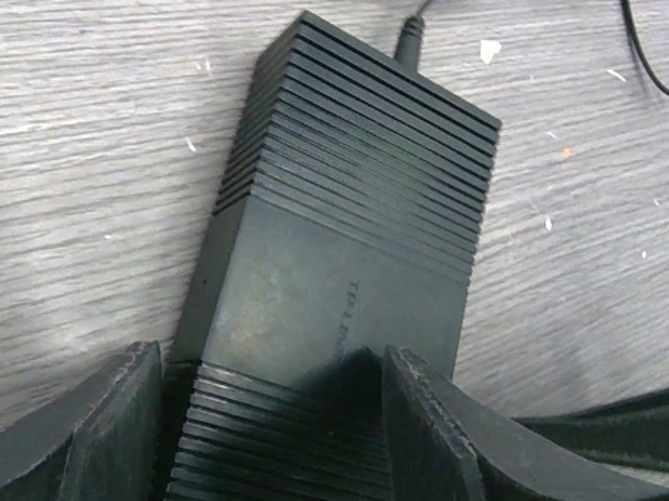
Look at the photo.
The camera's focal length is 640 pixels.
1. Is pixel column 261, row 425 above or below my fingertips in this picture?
Below.
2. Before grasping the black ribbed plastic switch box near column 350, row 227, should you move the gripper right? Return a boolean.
True
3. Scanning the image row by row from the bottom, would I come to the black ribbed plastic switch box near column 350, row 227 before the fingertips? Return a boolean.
False.
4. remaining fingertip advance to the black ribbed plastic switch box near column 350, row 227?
Approximately 1.0 in.
